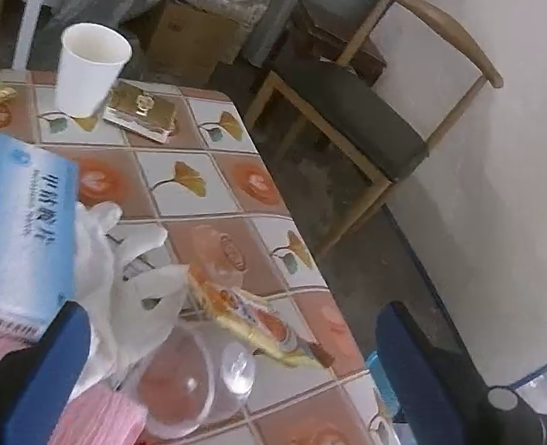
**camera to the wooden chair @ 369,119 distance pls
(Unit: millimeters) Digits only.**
1013

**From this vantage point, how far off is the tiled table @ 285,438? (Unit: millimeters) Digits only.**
299

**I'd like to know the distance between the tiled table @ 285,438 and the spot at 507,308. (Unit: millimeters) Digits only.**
1188

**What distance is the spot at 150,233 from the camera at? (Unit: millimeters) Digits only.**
317

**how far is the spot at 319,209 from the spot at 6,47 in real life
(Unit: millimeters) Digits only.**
1138

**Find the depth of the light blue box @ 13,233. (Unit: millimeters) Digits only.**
203

